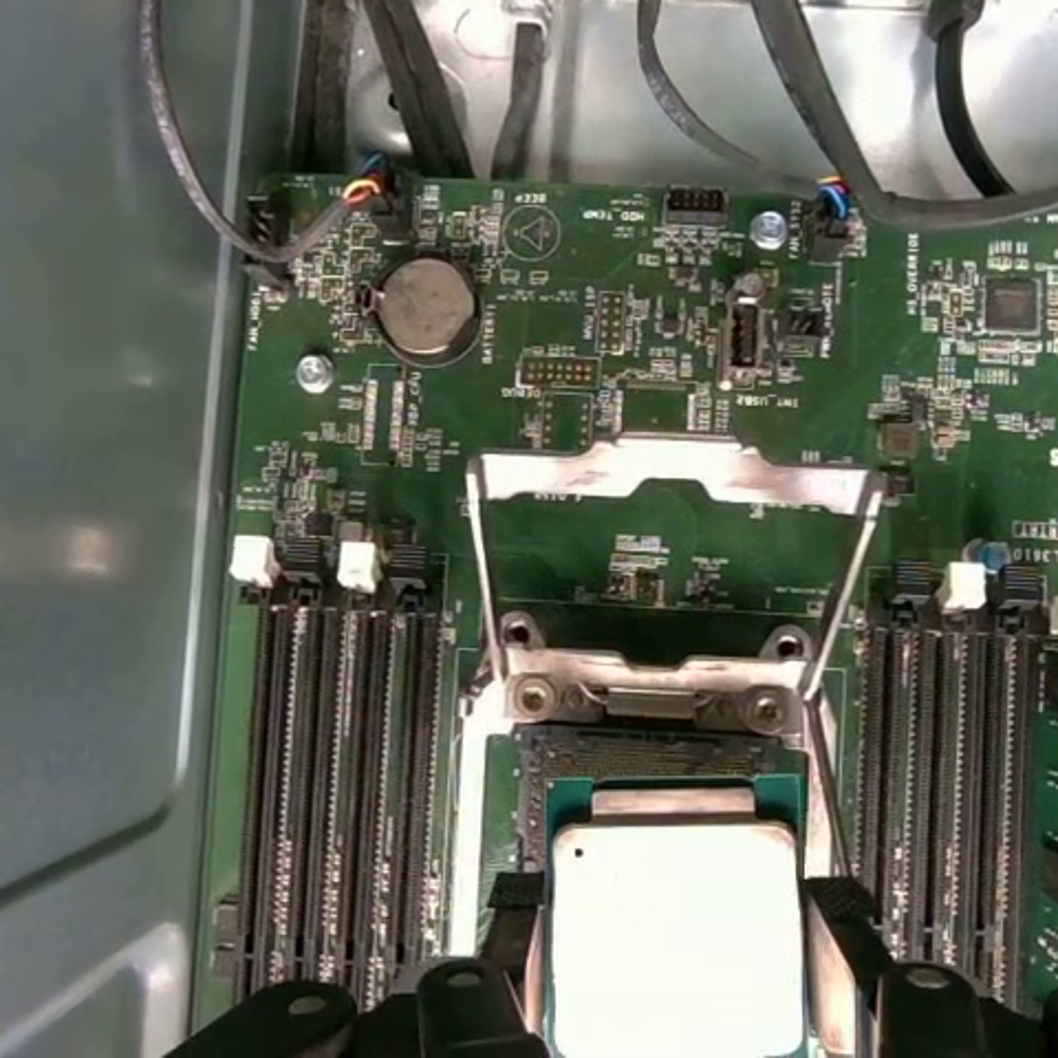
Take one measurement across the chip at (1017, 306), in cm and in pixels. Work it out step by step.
Real span ≈ 1.2 cm
Endpoints: (984, 306), (1039, 306)
Span in the image = 1039 − 984 = 55 px
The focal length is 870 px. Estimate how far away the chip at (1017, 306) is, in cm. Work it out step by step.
Depth = focal length × real span / span in the image = 870 × 1.2 / 55 = 19.0 cm
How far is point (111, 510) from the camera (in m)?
0.147
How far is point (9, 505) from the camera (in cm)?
12.2
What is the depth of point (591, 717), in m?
0.177
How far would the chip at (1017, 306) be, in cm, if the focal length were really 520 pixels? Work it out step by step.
Depth = focal length × real span / span in the image = 520 × 1.2 / 55 = 11.3 cm
